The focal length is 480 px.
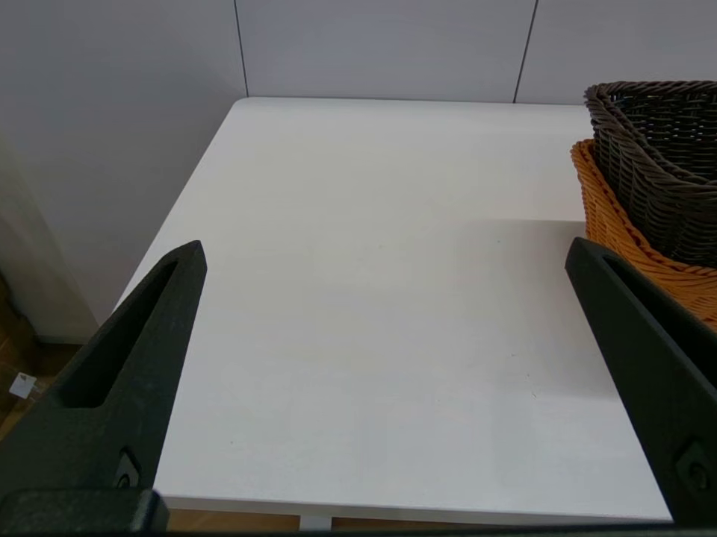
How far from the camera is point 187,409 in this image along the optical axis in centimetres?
32.2

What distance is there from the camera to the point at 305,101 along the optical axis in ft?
2.39

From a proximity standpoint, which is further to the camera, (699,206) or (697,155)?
(697,155)

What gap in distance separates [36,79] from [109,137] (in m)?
0.12

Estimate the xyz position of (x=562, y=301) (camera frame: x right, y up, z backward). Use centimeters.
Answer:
(17.4, -2.9, -41.1)

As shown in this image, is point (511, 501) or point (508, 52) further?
point (508, 52)

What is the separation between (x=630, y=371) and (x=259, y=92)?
72.7 cm

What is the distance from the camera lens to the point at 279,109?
2.300ft

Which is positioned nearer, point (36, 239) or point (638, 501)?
point (638, 501)

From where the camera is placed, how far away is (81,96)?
740 mm

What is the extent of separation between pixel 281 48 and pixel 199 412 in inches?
21.72

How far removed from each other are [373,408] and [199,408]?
0.12m

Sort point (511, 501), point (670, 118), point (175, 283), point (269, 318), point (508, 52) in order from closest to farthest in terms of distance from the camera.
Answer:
point (175, 283)
point (511, 501)
point (269, 318)
point (670, 118)
point (508, 52)

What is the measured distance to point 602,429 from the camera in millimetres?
318

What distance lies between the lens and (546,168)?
1.930 feet

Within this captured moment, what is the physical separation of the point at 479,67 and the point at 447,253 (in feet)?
1.24

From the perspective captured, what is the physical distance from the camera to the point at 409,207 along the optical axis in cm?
51.4

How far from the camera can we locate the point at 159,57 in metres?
0.70

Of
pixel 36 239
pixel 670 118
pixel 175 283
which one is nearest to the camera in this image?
pixel 175 283

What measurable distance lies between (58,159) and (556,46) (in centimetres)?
81.1

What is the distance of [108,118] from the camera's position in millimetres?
763

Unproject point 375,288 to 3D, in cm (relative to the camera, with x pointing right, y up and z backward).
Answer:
(1.4, -1.7, -41.8)

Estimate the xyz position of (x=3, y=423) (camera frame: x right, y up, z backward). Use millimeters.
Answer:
(-821, -359, -1098)
